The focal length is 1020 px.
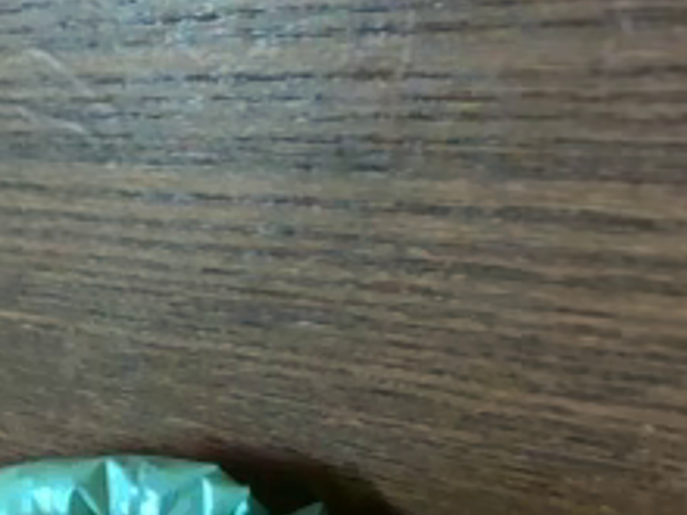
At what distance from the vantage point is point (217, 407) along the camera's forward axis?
0.096 metres

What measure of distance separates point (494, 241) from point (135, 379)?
0.039 m

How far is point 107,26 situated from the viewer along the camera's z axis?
0.296 ft

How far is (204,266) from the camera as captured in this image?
9.3 centimetres

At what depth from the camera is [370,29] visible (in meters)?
0.081

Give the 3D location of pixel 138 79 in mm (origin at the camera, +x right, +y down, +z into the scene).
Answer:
(-19, -16, 90)

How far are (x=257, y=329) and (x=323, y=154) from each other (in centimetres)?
1.8

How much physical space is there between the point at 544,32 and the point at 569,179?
0.011 metres

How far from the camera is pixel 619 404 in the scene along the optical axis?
81 mm

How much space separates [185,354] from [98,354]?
0.011 metres

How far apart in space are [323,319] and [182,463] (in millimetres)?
20

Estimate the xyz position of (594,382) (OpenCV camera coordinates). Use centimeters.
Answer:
(1.8, 0.9, 8.1)

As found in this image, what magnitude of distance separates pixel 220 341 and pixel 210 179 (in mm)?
15

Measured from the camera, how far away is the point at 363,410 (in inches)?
3.54

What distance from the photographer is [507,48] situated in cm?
7.7

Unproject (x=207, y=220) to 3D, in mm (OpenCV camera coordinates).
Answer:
(-12, -3, 91)

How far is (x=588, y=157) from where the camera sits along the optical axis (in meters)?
0.077

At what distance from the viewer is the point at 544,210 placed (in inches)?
3.13
